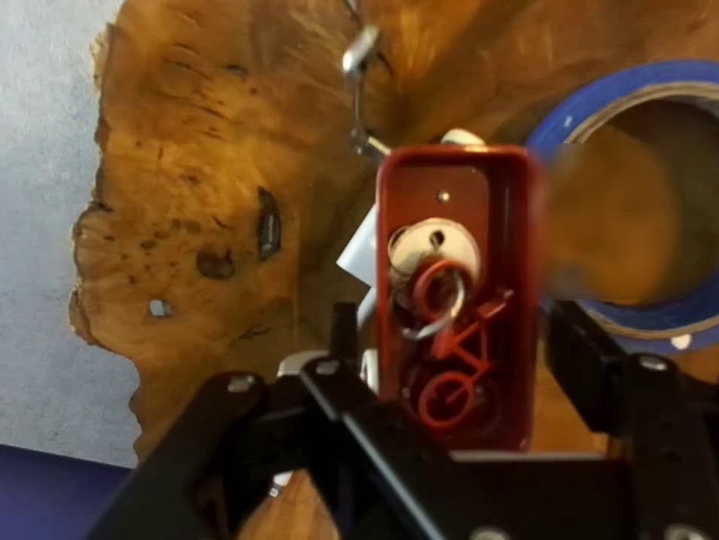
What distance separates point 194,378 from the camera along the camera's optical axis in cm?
20.2

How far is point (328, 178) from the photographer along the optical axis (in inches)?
7.83

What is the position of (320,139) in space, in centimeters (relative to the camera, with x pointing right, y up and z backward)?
(-1.4, 4.6, -19.1)

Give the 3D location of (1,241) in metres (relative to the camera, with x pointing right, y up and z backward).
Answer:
(-0.152, 0.012, -0.232)

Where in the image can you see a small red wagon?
[507,247]

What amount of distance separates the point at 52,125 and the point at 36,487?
6.29 inches

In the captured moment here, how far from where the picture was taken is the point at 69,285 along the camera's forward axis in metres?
0.24

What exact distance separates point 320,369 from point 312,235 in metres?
0.09

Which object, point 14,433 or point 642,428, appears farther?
point 14,433

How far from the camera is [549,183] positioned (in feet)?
0.66

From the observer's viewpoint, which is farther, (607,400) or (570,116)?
(570,116)

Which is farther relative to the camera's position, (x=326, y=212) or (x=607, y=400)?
(x=326, y=212)

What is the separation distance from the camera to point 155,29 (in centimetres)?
16.4

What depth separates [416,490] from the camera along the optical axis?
79 mm

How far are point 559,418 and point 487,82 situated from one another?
133 millimetres

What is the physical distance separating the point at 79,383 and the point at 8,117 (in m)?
0.12

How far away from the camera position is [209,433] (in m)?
0.10

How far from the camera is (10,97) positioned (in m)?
0.22
